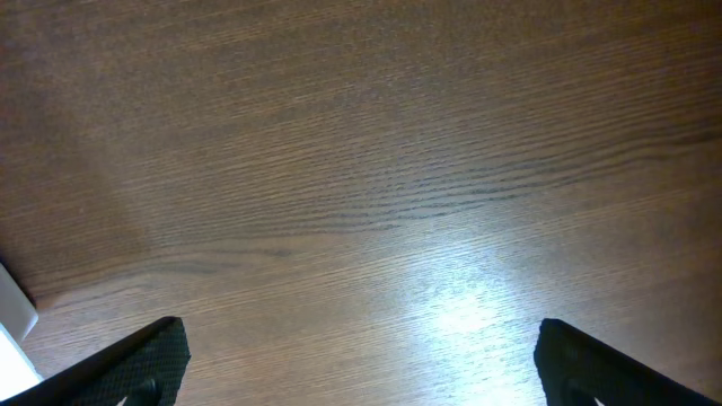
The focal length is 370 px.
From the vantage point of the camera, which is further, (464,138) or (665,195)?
(665,195)

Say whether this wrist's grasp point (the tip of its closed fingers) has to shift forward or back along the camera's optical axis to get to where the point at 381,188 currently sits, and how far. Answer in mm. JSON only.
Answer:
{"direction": "forward", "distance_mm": 139}

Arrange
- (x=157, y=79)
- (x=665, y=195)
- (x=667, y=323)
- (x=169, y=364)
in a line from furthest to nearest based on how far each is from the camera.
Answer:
(x=667, y=323)
(x=665, y=195)
(x=157, y=79)
(x=169, y=364)

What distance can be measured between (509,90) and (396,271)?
13.6 cm

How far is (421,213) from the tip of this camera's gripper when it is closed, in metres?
0.155

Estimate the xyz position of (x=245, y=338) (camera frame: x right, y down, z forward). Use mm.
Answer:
(-81, 99, 262)

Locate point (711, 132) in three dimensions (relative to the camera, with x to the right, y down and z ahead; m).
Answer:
(0.232, -0.045, 0.239)

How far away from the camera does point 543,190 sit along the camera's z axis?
9.55 inches

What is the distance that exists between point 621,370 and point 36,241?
0.299m

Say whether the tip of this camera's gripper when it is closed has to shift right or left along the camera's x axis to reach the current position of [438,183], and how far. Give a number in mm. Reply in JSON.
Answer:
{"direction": "right", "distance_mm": 52}

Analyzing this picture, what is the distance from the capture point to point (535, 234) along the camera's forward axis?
252 mm

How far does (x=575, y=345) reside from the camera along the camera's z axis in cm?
7.8

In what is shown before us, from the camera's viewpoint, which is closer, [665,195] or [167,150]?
[167,150]

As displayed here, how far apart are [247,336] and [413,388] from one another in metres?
0.135

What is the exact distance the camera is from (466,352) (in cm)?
28.0

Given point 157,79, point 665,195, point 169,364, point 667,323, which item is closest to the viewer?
point 169,364

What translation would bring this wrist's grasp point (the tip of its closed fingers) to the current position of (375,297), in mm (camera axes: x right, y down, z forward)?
(12, 33, 164)

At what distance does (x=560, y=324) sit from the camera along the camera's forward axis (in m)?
0.086

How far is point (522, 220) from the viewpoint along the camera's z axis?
0.815ft

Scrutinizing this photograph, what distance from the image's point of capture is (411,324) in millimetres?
268

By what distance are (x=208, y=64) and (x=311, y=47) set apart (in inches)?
2.32

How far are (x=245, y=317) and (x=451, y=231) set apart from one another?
155mm

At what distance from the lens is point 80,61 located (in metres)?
0.199

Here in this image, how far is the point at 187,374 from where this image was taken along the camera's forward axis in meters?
0.268

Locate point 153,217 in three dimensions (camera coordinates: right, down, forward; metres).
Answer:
(-0.128, 0.010, 0.229)

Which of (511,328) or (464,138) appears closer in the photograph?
(464,138)

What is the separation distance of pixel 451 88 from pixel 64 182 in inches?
9.42
